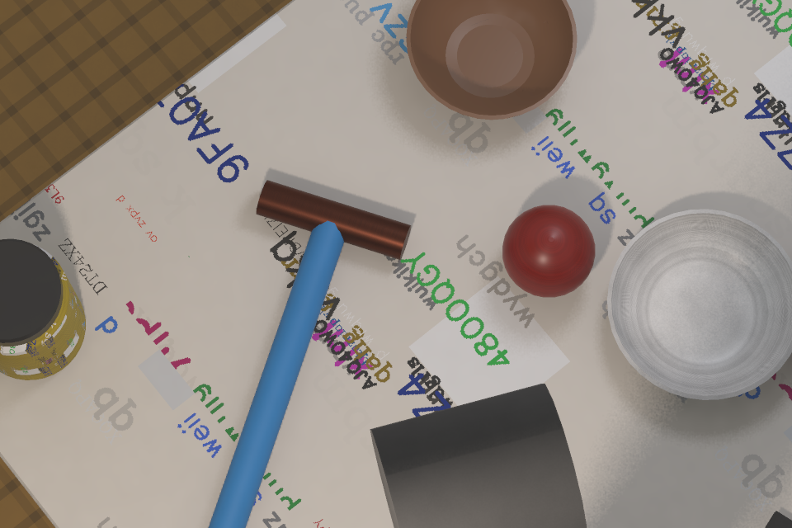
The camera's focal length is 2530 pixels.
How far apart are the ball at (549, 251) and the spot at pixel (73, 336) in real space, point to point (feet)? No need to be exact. 1
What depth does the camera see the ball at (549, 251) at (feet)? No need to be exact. 6
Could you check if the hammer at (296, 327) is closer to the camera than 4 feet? no
